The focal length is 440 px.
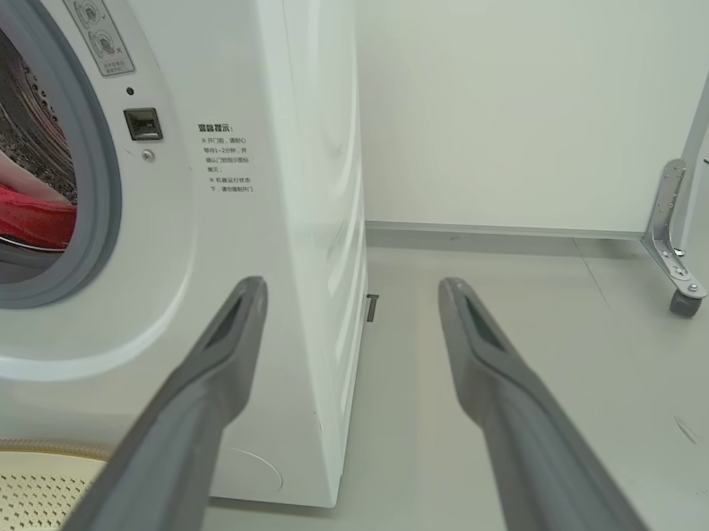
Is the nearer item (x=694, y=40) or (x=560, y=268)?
(x=694, y=40)

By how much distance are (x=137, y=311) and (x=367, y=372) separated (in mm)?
400

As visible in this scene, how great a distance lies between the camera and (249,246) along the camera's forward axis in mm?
295

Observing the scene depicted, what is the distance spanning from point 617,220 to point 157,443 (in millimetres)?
950

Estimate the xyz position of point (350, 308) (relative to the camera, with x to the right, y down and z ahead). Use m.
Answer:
(-0.007, 0.055, 0.571)

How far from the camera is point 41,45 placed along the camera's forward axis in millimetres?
241

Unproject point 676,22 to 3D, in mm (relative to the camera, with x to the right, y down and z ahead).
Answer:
(469, -354, 637)

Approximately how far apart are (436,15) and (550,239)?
549 millimetres

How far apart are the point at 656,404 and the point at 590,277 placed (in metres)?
0.298

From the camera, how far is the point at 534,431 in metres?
0.071

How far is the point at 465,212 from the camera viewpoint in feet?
2.892

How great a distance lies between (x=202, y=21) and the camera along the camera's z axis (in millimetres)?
218

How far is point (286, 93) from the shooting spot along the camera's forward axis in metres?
0.256

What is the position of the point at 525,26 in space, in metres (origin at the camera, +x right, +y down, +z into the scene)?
(0.260, -0.364, 0.667)

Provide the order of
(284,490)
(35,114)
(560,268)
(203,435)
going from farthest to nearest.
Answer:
(560,268), (35,114), (284,490), (203,435)

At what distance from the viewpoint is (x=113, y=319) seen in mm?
371

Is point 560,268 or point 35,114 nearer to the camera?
point 35,114

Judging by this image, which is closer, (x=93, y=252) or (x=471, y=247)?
(x=93, y=252)

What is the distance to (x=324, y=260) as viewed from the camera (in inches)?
15.50

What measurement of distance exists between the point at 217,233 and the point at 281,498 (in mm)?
334

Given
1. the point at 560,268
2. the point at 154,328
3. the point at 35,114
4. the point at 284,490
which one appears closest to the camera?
the point at 154,328

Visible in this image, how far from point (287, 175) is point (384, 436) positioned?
437mm

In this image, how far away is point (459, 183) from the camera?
0.843 m
